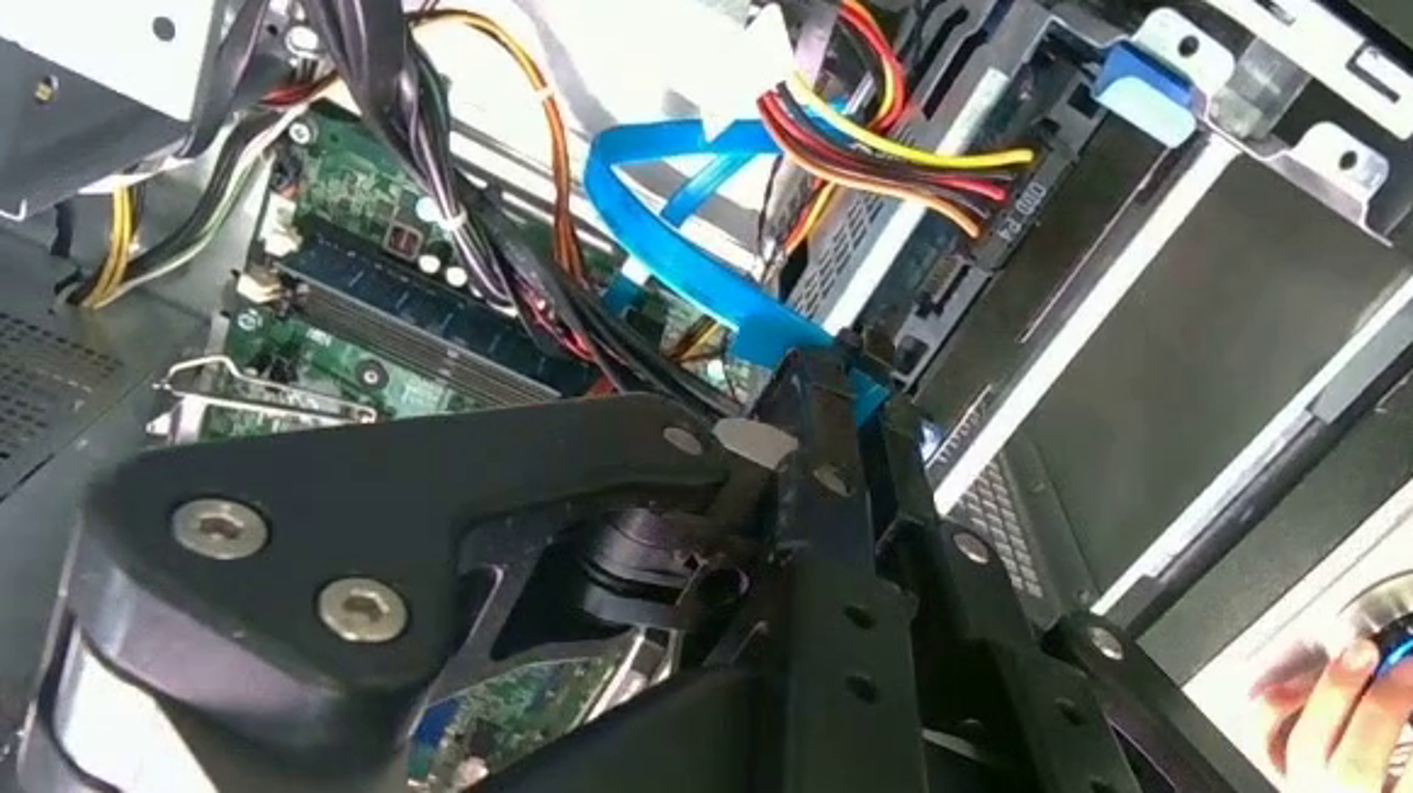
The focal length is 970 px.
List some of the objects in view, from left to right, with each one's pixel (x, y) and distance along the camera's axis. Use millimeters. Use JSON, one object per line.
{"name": "black cable bundle", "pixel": [227, 164], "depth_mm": 301}
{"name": "green motherboard", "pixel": [341, 176], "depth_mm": 305}

